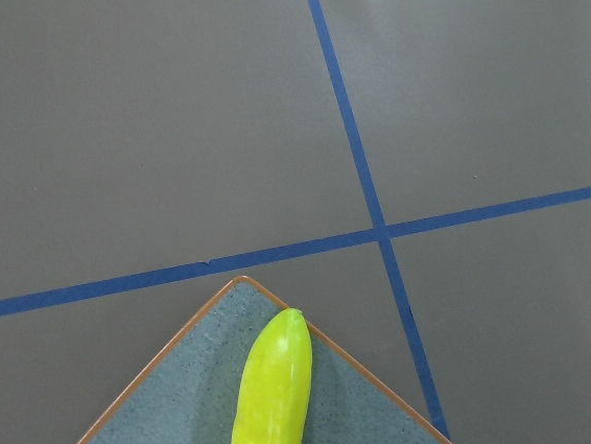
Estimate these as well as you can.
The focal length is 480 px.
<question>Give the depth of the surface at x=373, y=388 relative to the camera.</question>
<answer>It's about 11.1 inches away.</answer>
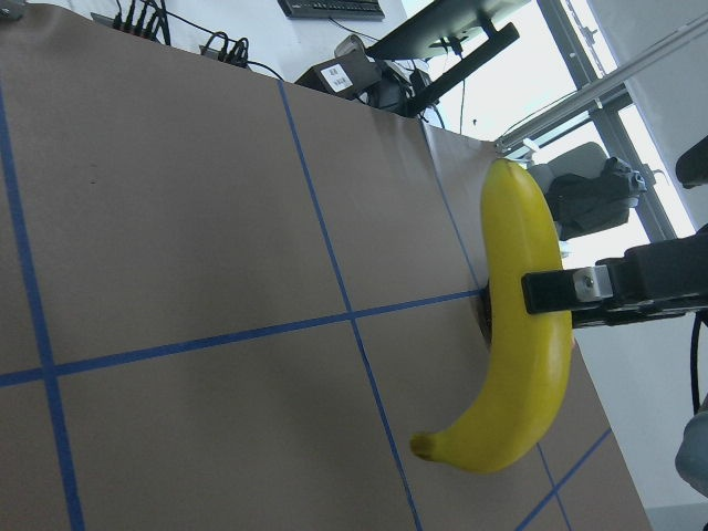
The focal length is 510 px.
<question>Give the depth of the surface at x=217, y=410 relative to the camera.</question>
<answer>It's about 21.0 inches away.</answer>
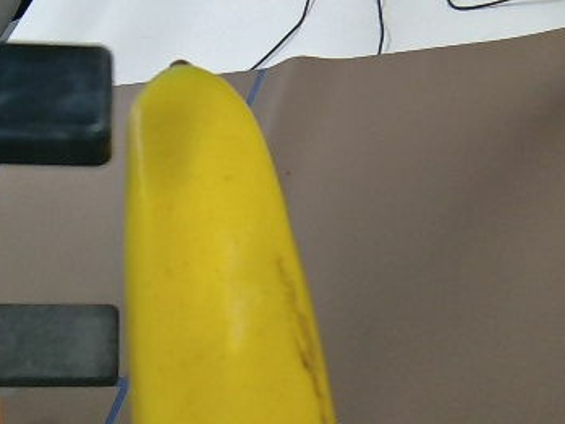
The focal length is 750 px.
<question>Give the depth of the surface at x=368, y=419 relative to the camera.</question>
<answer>It's about 22.5 inches away.</answer>
